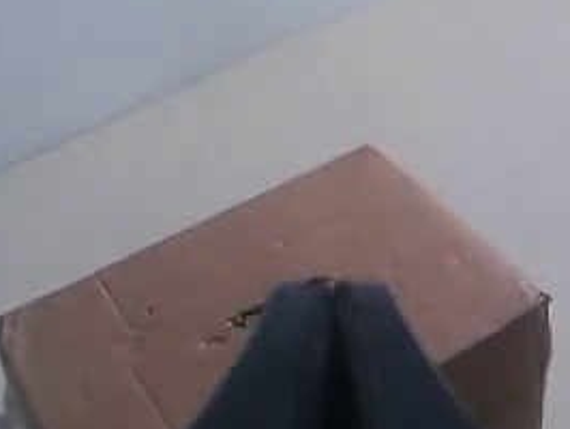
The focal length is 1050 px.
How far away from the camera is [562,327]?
54.6cm

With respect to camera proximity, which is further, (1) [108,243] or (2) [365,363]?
(1) [108,243]

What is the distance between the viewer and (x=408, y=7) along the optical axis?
79.9cm

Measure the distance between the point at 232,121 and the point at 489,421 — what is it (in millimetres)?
330

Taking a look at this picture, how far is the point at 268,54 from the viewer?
0.776 metres

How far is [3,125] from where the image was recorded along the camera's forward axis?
0.697 m

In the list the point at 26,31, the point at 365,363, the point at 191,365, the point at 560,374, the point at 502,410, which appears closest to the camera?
the point at 365,363

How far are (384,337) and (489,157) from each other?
22.16 inches

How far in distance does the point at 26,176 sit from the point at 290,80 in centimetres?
19.1

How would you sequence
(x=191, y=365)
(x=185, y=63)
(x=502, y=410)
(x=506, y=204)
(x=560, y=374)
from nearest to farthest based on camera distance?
(x=191, y=365), (x=502, y=410), (x=560, y=374), (x=506, y=204), (x=185, y=63)

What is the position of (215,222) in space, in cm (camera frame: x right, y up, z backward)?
(-3.1, -0.3, -48.1)

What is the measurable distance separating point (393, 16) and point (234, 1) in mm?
127

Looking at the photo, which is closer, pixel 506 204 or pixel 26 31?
pixel 506 204

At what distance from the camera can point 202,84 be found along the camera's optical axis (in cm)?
75.6

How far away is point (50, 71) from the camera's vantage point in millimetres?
694

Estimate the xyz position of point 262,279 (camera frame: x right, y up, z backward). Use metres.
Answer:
(-0.009, -0.027, -0.449)

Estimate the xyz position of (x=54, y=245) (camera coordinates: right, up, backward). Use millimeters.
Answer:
(-137, -18, -646)

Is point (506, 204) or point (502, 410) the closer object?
point (502, 410)

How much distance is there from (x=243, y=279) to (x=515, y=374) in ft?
0.388

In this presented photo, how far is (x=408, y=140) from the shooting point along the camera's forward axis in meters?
0.675

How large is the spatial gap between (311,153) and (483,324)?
0.282m

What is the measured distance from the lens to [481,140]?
0.665 m

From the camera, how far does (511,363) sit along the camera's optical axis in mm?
433
